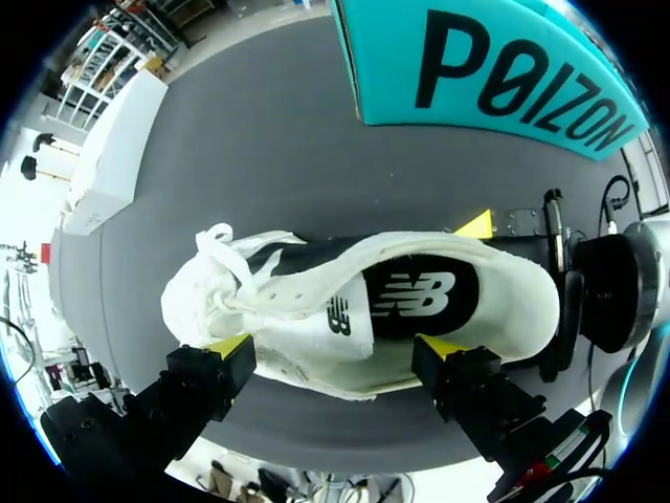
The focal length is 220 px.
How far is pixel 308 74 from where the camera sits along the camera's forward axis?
20.5 centimetres

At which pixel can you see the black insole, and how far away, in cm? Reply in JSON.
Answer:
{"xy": [419, 299], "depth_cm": 13.7}

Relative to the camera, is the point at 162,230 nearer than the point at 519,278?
No

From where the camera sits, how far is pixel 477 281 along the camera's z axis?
0.13 metres

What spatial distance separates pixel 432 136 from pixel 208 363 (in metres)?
0.24

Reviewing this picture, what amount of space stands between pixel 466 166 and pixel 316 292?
0.610 feet

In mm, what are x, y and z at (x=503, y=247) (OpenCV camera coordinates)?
(154, -9, 161)

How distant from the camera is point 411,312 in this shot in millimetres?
138

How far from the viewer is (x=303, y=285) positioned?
0.09 m

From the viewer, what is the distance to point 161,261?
22.9cm

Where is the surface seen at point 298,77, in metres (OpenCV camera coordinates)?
(-0.046, -0.227, 0.207)

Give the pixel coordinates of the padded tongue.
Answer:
(315,315)

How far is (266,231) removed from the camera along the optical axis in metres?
0.20

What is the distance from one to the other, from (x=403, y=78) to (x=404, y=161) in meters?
0.08

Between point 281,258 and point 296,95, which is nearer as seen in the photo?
point 281,258

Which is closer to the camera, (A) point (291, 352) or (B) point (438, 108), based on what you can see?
(A) point (291, 352)

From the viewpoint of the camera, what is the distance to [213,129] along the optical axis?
0.23 m

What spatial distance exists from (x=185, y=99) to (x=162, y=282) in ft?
1.05

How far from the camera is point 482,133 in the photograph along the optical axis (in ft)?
0.55
